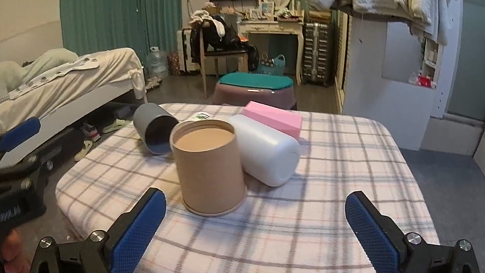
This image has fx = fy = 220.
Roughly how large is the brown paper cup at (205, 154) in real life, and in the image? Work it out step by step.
True span ≈ 11.5 cm
Edge pixels: (198, 121), (220, 215)
Span in pixels = √((220 - 198)² + (215 - 121)²) = 97 px
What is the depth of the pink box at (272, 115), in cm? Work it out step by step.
True span ≈ 9.9 cm
Edge pixels: (247, 104), (301, 128)
Span in pixels = √((301 - 247)² + (128 - 104)²) = 59 px
Distance = focal length · true span / span in pixels = 220 · 9.9 / 59 = 36.9 cm
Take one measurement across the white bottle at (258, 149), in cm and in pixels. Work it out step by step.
True span ≈ 6.5 cm
Edge pixels: (248, 173), (269, 127)
Span in pixels = √((269 - 248)² + (173 - 127)²) = 51 px
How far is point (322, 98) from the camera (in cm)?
205.4
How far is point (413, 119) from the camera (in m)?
1.10
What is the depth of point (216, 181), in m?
0.22
